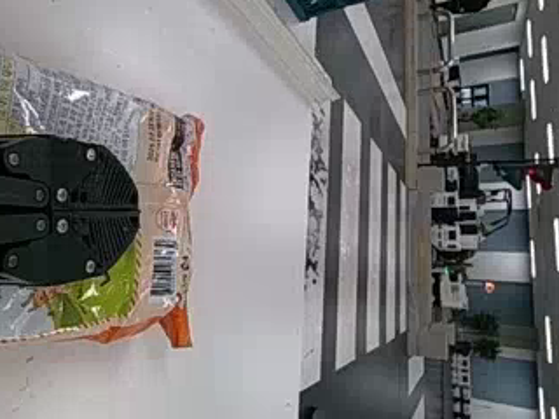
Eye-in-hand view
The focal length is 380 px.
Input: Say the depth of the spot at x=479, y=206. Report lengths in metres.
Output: 9.717 metres
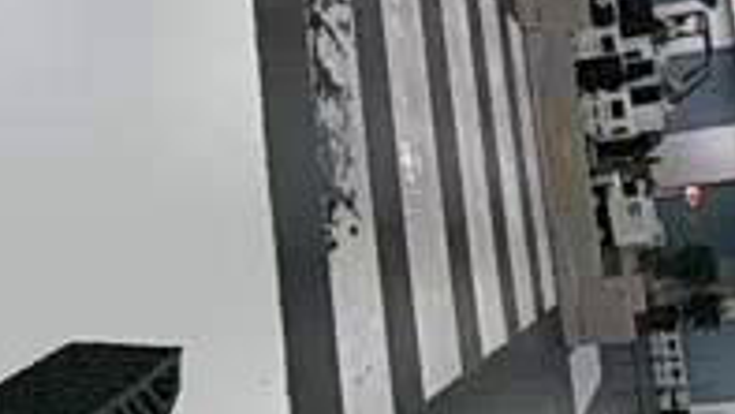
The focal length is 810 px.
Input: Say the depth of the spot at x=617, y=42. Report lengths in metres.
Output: 9.037 metres
